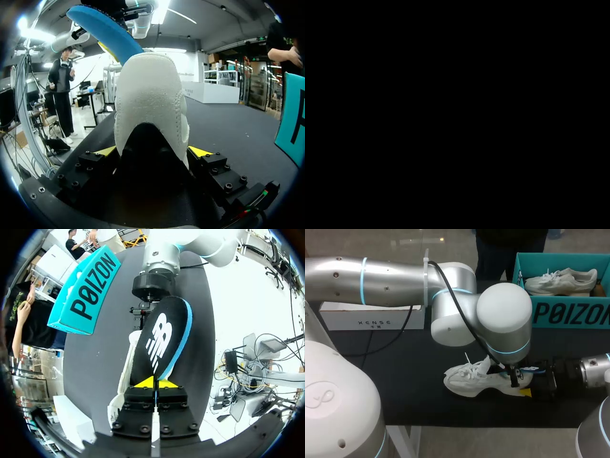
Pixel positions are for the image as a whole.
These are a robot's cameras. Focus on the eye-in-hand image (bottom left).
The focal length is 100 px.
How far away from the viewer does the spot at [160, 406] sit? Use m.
0.067 metres.
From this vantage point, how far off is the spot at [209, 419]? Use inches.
I'd estimate 25.5 inches.
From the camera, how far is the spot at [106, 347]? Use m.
Around 0.306 metres.
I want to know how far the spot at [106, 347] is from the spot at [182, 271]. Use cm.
Approximately 37.7 centimetres.
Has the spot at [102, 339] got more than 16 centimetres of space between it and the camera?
Yes.
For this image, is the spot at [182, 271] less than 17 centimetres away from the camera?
No.
